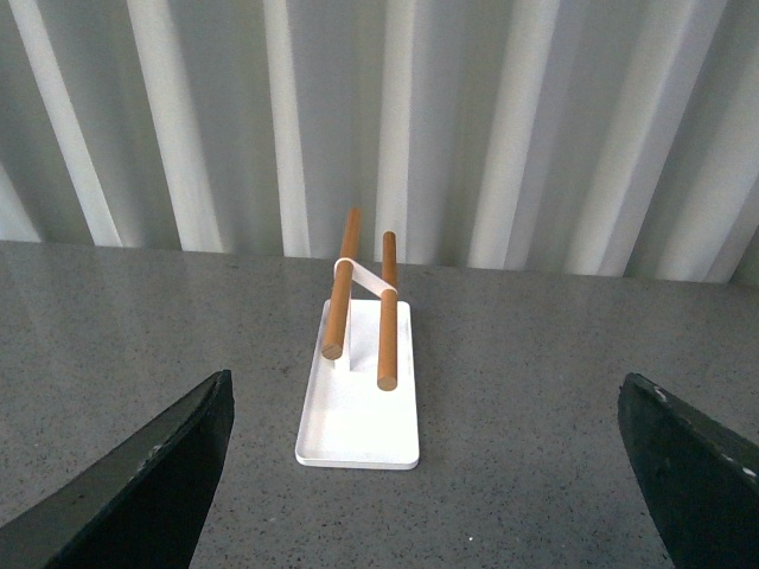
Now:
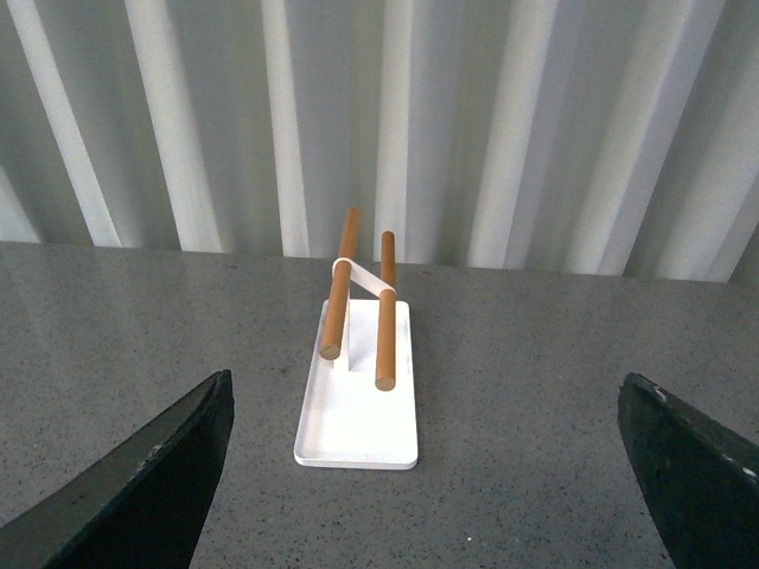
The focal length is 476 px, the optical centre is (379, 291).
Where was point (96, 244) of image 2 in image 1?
[97, 244]
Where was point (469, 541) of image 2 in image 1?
[470, 541]
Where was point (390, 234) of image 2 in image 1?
[391, 234]
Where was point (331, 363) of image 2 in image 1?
[332, 363]
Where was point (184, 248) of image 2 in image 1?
[185, 248]
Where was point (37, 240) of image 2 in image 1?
[38, 239]
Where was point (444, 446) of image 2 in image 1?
[445, 446]
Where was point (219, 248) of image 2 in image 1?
[220, 248]
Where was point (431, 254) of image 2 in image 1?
[432, 254]
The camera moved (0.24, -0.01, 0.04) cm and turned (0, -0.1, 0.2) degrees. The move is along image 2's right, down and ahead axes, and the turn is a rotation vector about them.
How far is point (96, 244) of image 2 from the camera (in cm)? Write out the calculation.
Same point in image 1: (97, 244)
Lens distortion: small
Without the rotation = (97, 244) rotated by (0, 0.1, -0.2) degrees = (98, 245)
Parallax in x = 98 - 96 = 2 px, too small to triangulate
Depth by eye ≈ 73.3 cm
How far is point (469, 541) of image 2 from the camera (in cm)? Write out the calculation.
Same point in image 1: (470, 541)
Lens distortion: small
Without the rotation = (470, 541) rotated by (0, 0.1, -0.2) degrees = (472, 541)
Parallax in x = 472 - 469 = 3 px, too small to triangulate
Depth by eye ≈ 34.9 cm
